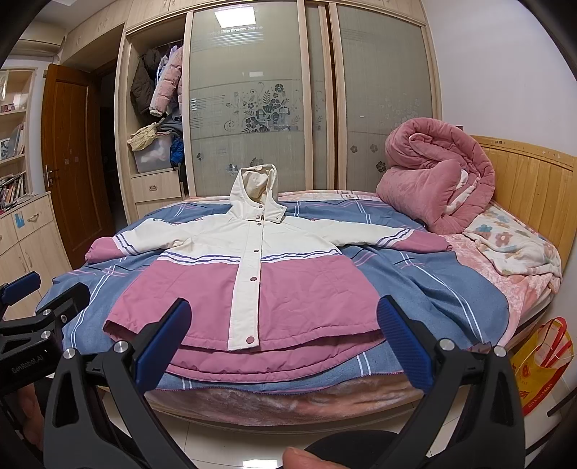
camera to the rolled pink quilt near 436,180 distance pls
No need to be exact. Maybe 788 mm.
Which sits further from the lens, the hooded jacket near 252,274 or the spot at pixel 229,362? The farther one is the hooded jacket near 252,274.
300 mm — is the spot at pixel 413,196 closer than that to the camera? no
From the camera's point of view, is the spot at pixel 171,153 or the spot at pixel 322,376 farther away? The farther one is the spot at pixel 171,153.
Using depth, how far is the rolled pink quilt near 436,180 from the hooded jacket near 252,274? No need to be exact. roughly 856 mm
